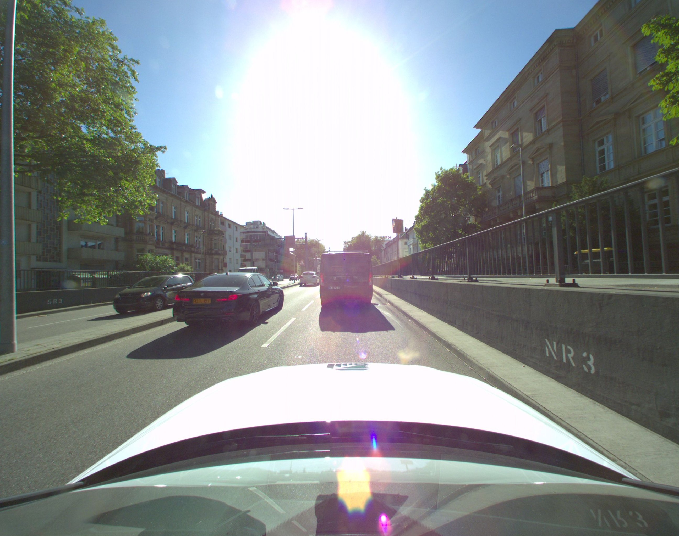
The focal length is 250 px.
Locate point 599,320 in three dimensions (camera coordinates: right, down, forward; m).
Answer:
(2.45, 0.51, 2.44)

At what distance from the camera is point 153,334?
6.11 m

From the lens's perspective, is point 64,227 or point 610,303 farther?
point 64,227

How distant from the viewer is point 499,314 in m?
4.03

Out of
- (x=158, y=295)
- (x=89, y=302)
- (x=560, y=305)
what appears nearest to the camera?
(x=560, y=305)

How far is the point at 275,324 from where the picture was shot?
7.10 metres

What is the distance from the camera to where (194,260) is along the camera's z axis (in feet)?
151

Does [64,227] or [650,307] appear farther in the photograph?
[64,227]

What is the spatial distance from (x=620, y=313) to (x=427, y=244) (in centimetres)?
3533

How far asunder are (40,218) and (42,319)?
19.2 metres

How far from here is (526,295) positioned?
3.40 metres

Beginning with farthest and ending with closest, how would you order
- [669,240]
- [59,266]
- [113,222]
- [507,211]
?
[113,222] > [59,266] > [507,211] > [669,240]

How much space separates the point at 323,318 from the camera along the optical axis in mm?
7940

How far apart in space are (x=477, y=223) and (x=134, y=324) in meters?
32.4

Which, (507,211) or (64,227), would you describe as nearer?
(507,211)

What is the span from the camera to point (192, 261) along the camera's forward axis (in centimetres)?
4487

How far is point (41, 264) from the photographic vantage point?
74.6 ft

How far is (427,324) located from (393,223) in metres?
7.17

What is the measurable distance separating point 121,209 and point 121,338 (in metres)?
19.6

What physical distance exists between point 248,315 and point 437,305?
5.03 metres

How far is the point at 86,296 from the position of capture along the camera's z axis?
13926 millimetres

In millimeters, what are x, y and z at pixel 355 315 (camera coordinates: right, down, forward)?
(365, 1601, 8436)

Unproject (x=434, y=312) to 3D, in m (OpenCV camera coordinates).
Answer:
(2.51, 1.25, 7.02)
